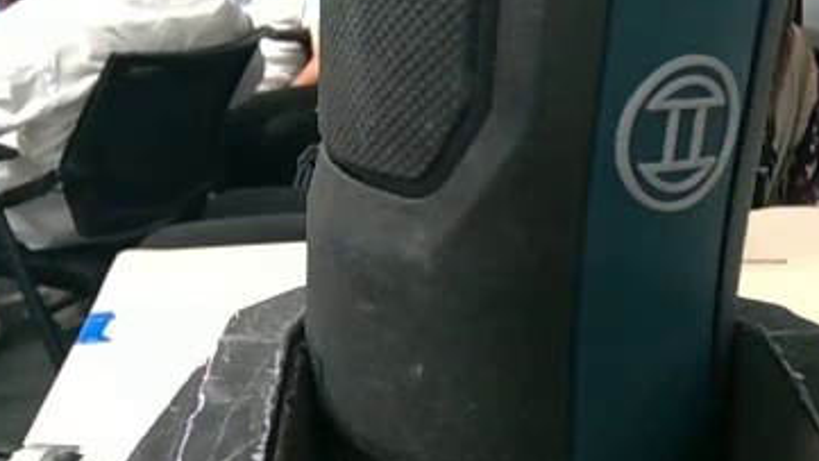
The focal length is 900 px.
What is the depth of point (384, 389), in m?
0.070
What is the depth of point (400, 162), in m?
0.064
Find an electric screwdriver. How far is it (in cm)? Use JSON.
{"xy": [545, 76], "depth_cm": 6.0}
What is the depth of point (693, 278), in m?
0.068
